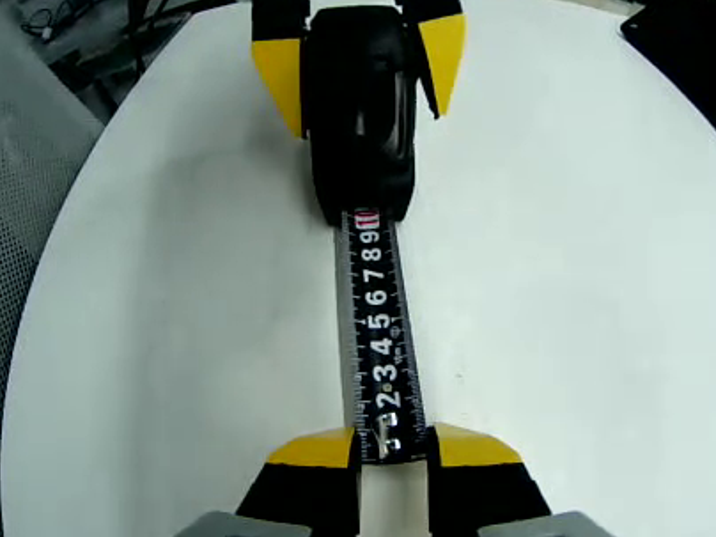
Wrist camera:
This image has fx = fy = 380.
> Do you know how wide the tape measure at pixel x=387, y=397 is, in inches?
0.9 inches.
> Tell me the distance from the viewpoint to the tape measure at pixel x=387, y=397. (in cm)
12.3 centimetres.
